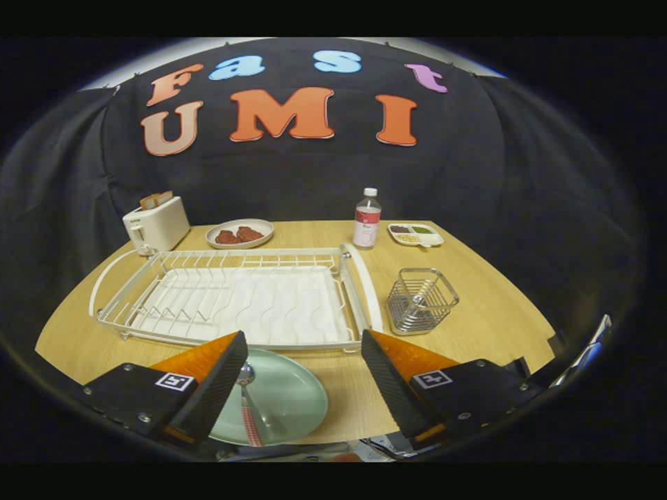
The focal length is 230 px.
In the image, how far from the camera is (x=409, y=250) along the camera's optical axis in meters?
0.618

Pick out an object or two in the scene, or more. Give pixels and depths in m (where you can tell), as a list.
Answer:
- wooden desk [492, 305]
- black cloth wall [291, 180]: 0.742 m

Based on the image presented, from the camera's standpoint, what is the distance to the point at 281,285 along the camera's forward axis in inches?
16.57

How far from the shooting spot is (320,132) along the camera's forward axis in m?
0.667

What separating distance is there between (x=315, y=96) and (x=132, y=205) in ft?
2.958

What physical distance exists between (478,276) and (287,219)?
2.147 ft

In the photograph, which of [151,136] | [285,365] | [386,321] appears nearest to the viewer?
[285,365]

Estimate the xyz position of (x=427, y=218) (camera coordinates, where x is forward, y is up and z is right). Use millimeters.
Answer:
(863, 147, 386)

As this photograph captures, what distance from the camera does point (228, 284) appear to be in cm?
41.0

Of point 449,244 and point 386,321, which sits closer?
point 386,321

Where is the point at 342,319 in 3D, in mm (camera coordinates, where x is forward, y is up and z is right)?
(346, -125, 17)

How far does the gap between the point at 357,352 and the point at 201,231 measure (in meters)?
0.677

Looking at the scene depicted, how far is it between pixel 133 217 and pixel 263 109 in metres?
0.567

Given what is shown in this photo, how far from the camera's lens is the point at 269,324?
0.320 metres

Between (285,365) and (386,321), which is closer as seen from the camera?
(285,365)

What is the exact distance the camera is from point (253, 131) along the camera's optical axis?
2.088ft

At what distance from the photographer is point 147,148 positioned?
0.582 meters

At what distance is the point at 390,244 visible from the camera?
64.3 cm
